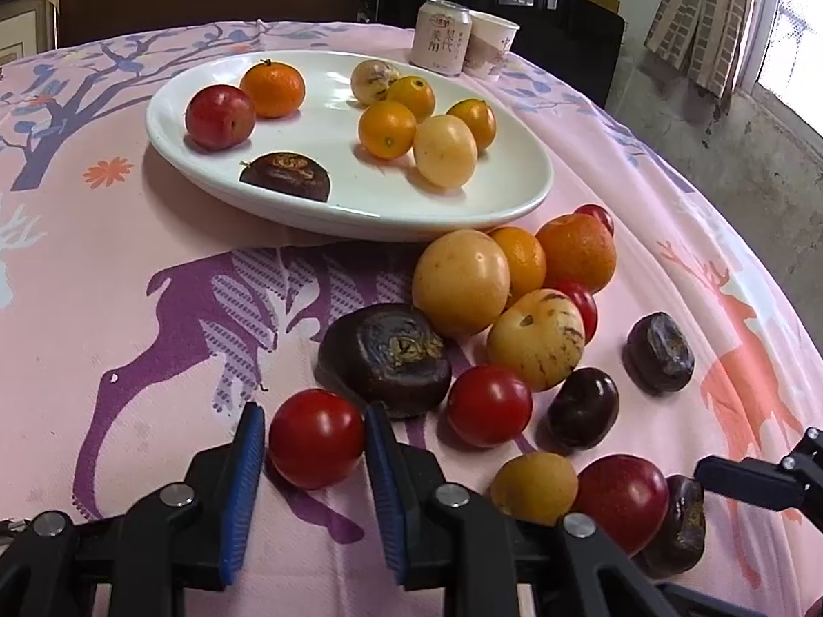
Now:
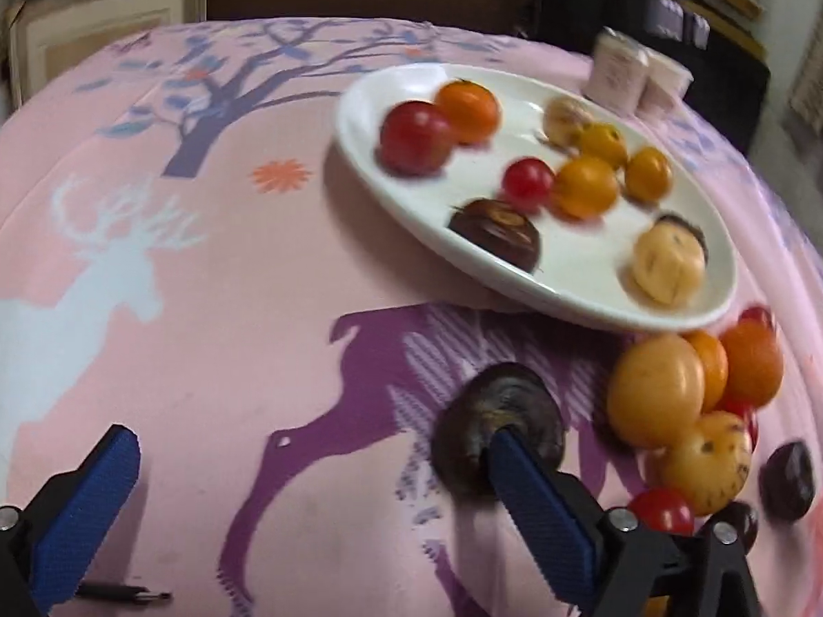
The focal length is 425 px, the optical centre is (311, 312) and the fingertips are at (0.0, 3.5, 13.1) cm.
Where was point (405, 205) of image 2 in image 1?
[205, 172]
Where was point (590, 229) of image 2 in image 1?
[396, 166]
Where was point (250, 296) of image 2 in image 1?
[83, 271]
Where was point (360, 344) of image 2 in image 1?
[172, 291]
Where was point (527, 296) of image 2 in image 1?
[319, 222]
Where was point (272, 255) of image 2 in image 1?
[100, 236]
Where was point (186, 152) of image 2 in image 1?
[31, 167]
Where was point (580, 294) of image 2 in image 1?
[364, 209]
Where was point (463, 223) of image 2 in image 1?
[250, 174]
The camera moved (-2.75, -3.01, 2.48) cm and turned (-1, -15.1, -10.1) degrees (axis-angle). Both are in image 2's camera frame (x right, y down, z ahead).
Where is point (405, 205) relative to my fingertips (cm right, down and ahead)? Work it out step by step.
Same point in image 1: (205, 172)
Lens distortion: too large to triangulate
Depth ~ 15.2 cm
Right of the camera ~ 3.5 cm
Down from the camera ~ -4.0 cm
Offset = (right, down, depth) - fingertips = (3.5, -4.0, 15.2) - (0.0, 3.5, 13.1) = (3.5, -7.5, 2.1) cm
Between the fingers? no
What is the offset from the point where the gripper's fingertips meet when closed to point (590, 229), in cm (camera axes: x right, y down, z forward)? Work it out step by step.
Same point in image 1: (396, 166)
Lens distortion: too large to triangulate
Depth ~ 19.5 cm
Right of the camera ~ 15.4 cm
Down from the camera ~ -4.6 cm
Offset = (right, down, depth) - fingertips = (15.4, -4.6, 19.5) - (0.0, 3.5, 13.1) = (15.4, -8.1, 6.4) cm
Between the fingers? no
